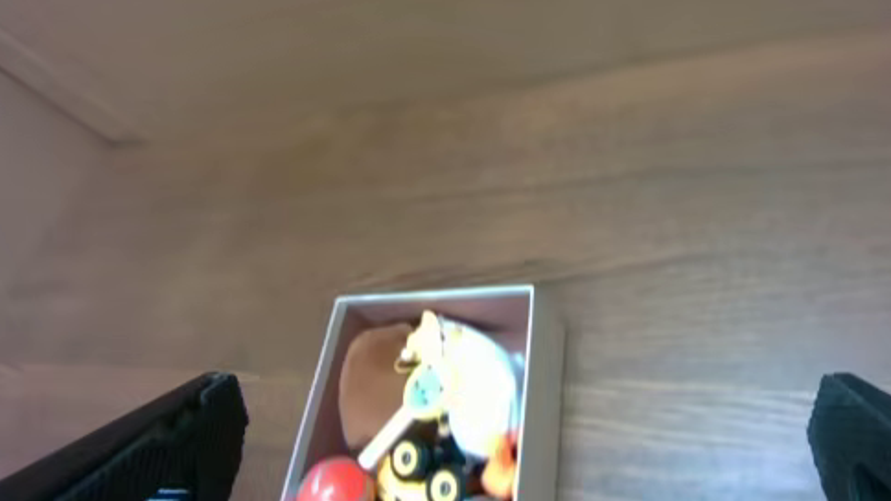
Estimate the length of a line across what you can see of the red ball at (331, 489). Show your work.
Physical size ≈ 5.4 cm
Edge pixels: (300, 489), (372, 489)
Size in the image = 372 - 300 = 72 px
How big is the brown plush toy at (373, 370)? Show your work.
Physical size ≈ 9.7 cm
Edge pixels: (363, 446), (380, 327)
Size in the image = √((380 - 363)² + (446 - 327)²) = 120 px
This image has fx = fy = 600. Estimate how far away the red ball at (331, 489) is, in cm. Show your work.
Depth = focal length × physical size / size in the image = 600 × 5.4 / 72 = 45.0 cm
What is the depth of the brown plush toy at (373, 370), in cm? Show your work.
Depth = focal length × physical size / size in the image = 600 × 9.7 / 120 = 48.5 cm
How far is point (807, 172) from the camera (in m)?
0.552
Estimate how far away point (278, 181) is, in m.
0.817
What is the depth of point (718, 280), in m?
0.525
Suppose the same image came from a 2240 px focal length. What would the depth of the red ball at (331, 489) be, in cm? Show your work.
Depth = focal length × physical size / size in the image = 2240 × 5.4 / 72 = 168.0 cm
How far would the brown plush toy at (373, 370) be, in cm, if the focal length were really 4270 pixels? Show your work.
Depth = focal length × physical size / size in the image = 4270 × 9.7 / 120 = 345.2 cm
